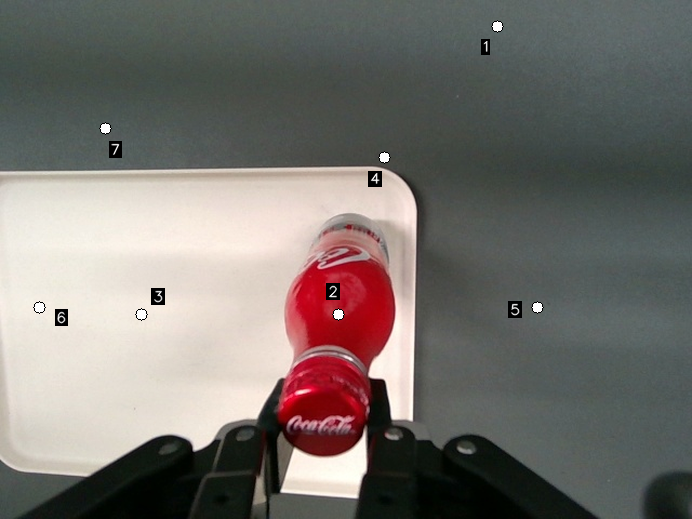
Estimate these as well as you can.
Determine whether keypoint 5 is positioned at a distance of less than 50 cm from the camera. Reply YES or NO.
YES
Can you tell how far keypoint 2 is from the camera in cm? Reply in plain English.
Roughly 15.3 cm from the viewpoint.
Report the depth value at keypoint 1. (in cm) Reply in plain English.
Depth: 29.7 cm.
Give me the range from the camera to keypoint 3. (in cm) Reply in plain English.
Its depth is about 34.8 cm.
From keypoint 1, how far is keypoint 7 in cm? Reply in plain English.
approx 31.2 cm
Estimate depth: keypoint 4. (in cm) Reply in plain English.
About 31.5 cm.
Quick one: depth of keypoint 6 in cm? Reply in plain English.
Estimated at 35.7 cm.
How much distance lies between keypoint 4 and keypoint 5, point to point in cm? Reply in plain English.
Approximately 16.3 cm.
